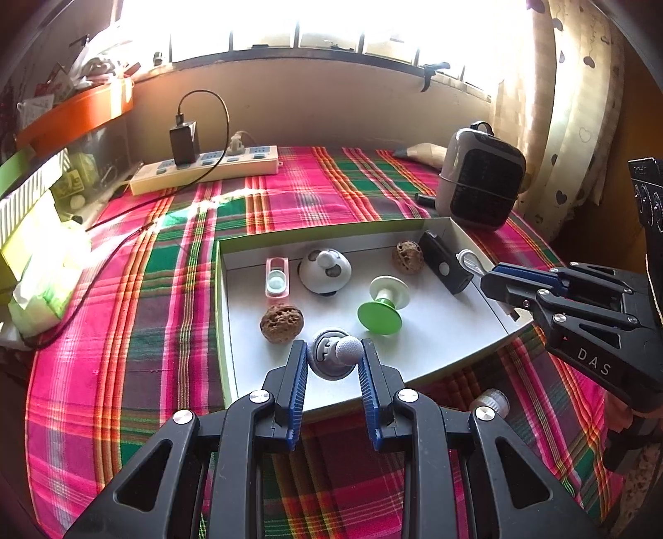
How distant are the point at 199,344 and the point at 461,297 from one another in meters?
0.232

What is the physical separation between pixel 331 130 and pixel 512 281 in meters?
0.519

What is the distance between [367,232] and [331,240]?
0.116 ft

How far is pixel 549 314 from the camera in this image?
96 mm

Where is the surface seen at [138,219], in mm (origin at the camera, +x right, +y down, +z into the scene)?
(-260, -85, 263)

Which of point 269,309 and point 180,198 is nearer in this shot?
point 269,309

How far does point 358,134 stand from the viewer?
1.703ft

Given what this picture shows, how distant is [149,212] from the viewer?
276 mm

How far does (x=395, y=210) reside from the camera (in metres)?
0.317

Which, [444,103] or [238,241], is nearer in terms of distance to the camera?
[238,241]

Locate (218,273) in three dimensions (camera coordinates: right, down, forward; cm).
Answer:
(-8.3, -0.7, 17.5)

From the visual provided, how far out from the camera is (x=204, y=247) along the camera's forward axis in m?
0.235

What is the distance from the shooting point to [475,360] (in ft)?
0.538

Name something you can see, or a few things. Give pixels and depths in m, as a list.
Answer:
- small grey ball-headed mount (332, 353): 0.107 m
- walnut (282, 324): 0.161 m

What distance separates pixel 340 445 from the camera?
0.133 m

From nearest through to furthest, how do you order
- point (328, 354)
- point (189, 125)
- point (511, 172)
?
point (328, 354) < point (511, 172) < point (189, 125)

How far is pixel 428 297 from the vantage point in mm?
220

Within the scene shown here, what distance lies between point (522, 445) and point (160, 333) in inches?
8.88
